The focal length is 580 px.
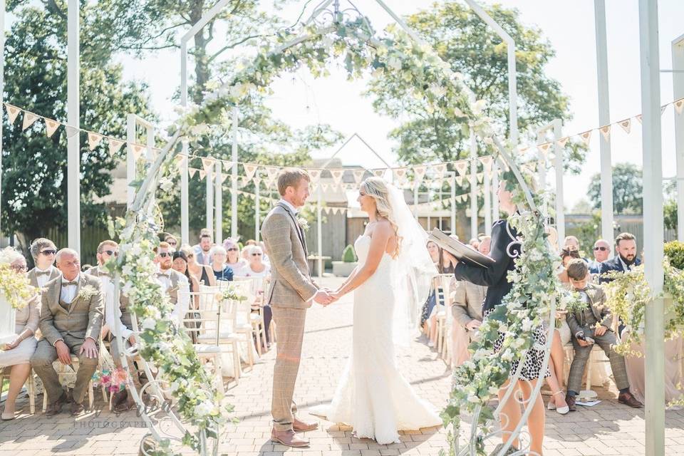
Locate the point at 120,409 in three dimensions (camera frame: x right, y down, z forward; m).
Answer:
(-2.17, 1.78, 5.73)

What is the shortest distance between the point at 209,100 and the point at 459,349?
13.6 feet

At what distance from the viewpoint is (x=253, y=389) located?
21.2 feet

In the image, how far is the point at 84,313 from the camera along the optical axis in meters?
5.88

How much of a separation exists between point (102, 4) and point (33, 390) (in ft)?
60.1

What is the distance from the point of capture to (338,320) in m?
12.5

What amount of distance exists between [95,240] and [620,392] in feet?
67.5

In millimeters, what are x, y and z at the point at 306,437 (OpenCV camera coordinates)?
(-294, 1710, 4770)

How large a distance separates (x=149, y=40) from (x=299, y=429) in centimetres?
1905

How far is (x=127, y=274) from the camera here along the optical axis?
10.9ft

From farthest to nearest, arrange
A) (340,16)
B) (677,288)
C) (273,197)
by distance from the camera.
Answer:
(273,197) → (677,288) → (340,16)

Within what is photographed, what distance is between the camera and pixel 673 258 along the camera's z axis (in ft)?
19.1

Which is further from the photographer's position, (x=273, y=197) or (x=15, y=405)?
(x=273, y=197)

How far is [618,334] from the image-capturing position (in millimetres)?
6312

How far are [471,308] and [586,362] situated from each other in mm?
1228

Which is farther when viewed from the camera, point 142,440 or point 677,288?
point 677,288

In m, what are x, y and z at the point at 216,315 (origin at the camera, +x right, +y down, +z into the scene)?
(-1.46, 1.02, 6.79)

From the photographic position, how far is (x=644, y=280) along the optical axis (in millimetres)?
4109

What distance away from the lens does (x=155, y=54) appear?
2114cm

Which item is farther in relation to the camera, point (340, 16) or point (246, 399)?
point (246, 399)

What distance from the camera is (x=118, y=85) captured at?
867 inches

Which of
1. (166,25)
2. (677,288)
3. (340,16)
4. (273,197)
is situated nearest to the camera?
(340,16)

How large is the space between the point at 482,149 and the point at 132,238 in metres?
24.0
